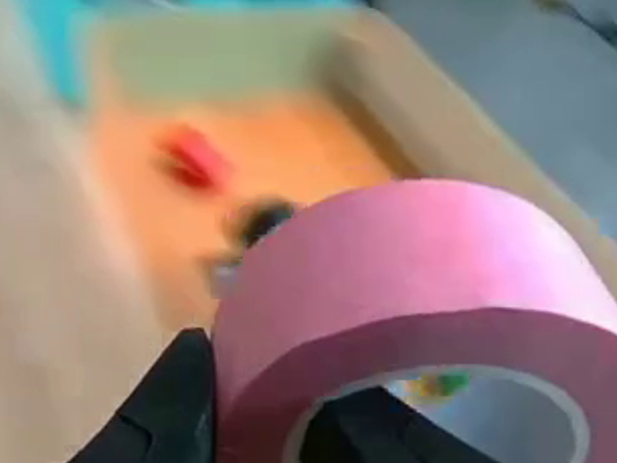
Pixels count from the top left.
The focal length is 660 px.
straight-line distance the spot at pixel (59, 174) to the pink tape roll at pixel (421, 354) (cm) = 29.1
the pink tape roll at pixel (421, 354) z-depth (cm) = 8.0
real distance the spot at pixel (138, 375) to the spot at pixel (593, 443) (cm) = 20.6
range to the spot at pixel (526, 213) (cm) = 9.6
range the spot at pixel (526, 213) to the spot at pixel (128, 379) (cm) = 20.9
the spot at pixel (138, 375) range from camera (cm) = 26.9
